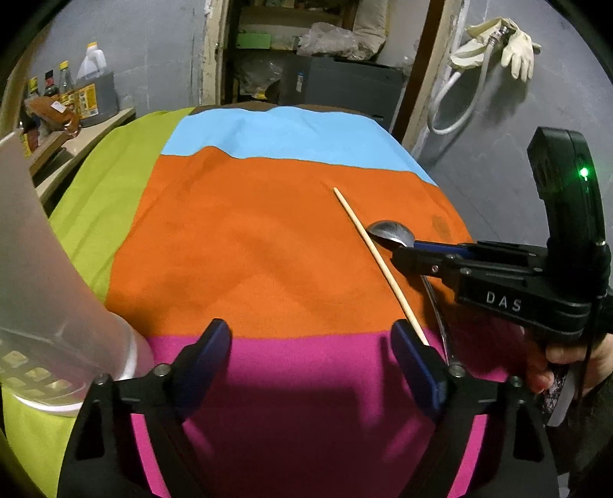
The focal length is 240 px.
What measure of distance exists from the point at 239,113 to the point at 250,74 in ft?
5.19

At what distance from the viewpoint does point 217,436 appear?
3.35 inches

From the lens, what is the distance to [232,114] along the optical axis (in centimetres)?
28.8

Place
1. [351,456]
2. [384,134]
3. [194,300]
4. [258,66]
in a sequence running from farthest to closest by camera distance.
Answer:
[258,66] → [384,134] → [194,300] → [351,456]

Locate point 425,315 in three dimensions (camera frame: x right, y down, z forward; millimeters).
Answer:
(82, 40, 147)

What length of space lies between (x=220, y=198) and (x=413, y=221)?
0.18 metres

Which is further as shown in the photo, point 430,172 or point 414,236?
point 430,172

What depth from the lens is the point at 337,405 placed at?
0.10 meters

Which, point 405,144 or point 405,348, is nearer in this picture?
point 405,348

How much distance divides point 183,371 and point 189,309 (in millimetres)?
63

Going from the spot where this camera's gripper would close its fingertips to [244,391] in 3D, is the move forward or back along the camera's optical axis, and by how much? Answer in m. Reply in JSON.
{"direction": "back", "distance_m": 0.027}

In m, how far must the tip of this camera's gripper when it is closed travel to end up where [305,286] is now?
0.03

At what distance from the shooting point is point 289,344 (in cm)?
12.4

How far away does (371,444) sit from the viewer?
9.2 cm

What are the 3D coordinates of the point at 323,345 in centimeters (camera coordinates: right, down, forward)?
(0.9, 4.9, 12.6)

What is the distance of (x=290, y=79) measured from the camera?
0.95 metres

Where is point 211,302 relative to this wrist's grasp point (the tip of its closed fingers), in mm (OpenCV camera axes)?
(-58, -8, 1)

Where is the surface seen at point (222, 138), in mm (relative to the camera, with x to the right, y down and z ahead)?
(-101, -142, 238)

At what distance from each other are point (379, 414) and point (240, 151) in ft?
0.88

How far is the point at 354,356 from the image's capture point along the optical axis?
0.407 ft

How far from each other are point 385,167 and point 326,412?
0.866 feet

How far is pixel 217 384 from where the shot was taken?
0.339ft

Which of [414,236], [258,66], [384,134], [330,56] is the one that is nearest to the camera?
[414,236]

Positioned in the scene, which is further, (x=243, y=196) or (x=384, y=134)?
(x=384, y=134)

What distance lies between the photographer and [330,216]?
0.20 metres

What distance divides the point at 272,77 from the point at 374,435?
1.94 meters

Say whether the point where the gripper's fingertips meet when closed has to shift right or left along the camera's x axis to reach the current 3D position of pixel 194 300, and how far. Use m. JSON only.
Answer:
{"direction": "left", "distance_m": 0.068}
